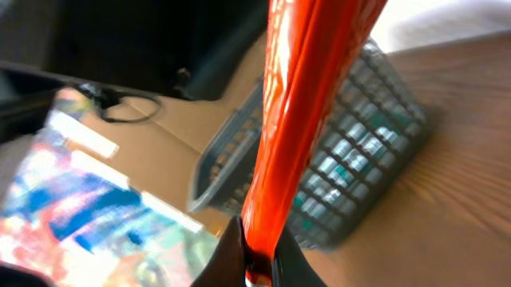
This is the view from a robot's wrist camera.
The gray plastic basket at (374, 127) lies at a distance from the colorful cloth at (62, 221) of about 93.4 cm.
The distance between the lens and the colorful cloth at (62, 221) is 81.2 cm.
